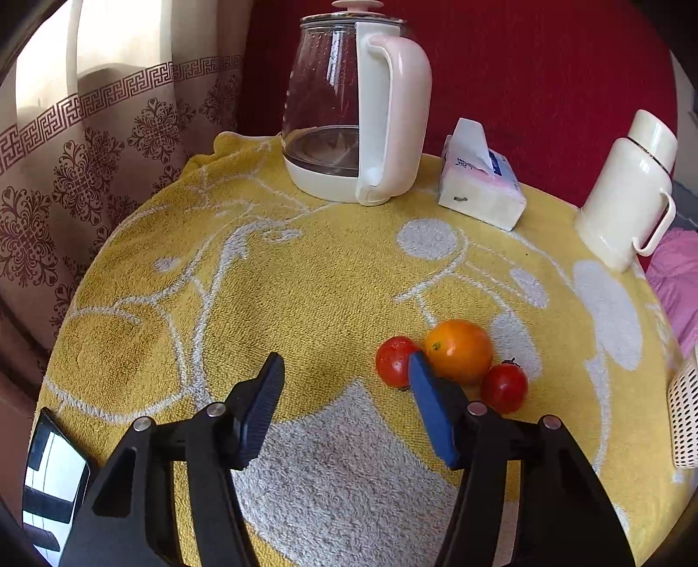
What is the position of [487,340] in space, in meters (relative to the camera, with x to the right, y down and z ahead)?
(0.074, 0.028, 0.125)

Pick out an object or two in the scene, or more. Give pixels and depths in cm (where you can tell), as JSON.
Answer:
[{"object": "phone", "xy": [53, 480]}, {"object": "tissue box", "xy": [480, 188], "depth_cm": 23.1}, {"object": "glass kettle", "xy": [349, 109]}, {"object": "cream thermos", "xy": [628, 192]}]

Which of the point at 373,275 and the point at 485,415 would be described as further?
the point at 373,275

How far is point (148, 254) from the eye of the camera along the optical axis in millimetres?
178

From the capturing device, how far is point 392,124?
151mm

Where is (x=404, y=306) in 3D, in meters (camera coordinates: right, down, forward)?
(0.037, 0.012, 0.169)

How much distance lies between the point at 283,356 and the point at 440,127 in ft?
2.484

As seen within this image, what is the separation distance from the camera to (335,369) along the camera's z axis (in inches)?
5.56

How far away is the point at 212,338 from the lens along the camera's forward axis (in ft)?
0.457

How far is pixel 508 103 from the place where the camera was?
1.737 feet

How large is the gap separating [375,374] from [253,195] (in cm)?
20.8

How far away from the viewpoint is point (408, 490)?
10.1cm

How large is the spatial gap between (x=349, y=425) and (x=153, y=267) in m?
0.181

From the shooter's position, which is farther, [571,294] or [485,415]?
[571,294]

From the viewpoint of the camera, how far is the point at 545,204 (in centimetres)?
30.8

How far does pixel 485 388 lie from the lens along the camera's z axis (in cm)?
12.6

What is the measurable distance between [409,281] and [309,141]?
0.159 m

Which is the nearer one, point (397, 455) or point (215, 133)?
point (397, 455)
